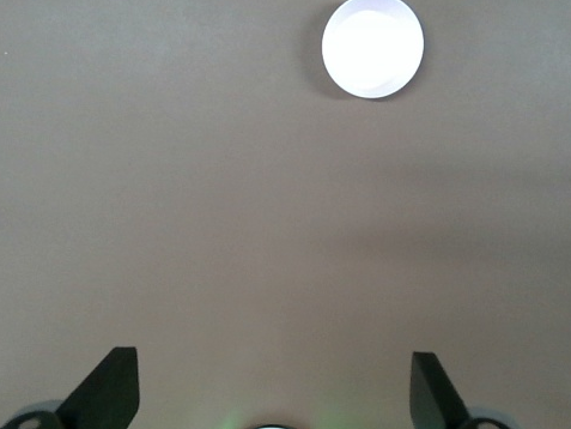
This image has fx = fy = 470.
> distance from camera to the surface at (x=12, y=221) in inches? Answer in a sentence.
The range from the camera to the surface at (x=12, y=221) is 26.3 inches.
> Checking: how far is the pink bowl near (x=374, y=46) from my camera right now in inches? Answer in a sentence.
From where the picture was taken, the pink bowl near (x=374, y=46) is about 22.9 inches away.
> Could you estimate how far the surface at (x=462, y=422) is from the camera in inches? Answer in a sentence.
The camera is separated from the surface at (x=462, y=422) by 4.4 inches.
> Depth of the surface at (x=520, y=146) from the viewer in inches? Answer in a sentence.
In this image, the depth of the surface at (x=520, y=146) is roughly 23.9 inches.
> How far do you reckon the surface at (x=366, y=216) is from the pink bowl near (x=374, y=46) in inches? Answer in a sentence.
The actual distance between the surface at (x=366, y=216) and the pink bowl near (x=374, y=46) is close to 8.9 inches.
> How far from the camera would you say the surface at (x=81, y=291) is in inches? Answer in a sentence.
In this image, the depth of the surface at (x=81, y=291) is roughly 27.3 inches.
